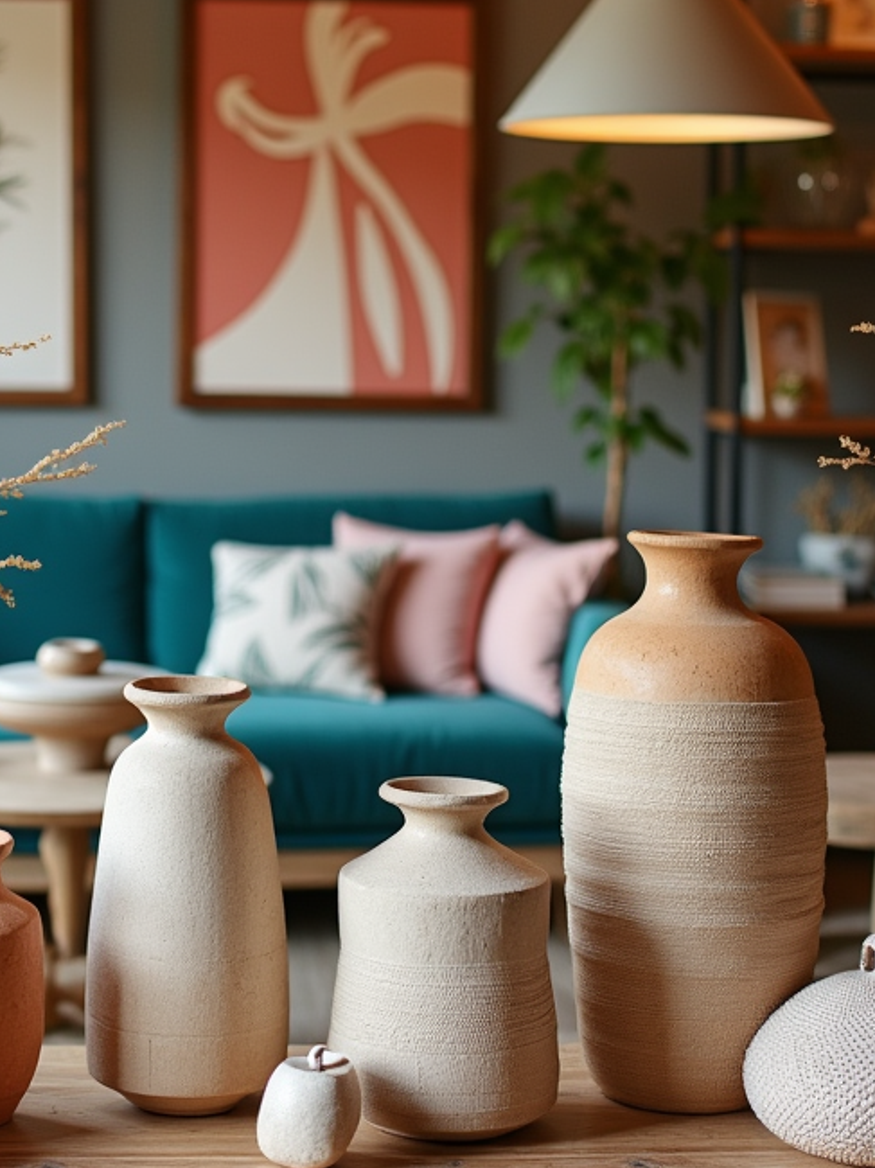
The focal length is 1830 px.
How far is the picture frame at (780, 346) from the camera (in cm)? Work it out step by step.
Edges: (784, 291), (786, 417)
Real size ≈ 33.2 cm
Size in pixels = sqrt((786 - 784)^2 + (417 - 291)^2) = 126 px
Depth = focal length * real size / size in pixels = 1830 * 33.2 / 126 = 482.2 cm
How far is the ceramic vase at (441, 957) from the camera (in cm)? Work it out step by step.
Edges: (444, 777), (441, 1140)
Real size ≈ 28.7 cm
Size in pixels = sqrt((444 - 441)^2 + (1140 - 777)^2) = 363 px
Depth = focal length * real size / size in pixels = 1830 * 28.7 / 363 = 144.7 cm
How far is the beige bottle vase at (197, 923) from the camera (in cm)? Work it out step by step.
Edges: (184, 676), (184, 1116)
Real size ≈ 35.5 cm
Size in pixels = 1116 - 676 = 440 px
Depth = focal length * real size / size in pixels = 1830 * 35.5 / 440 = 147.6 cm
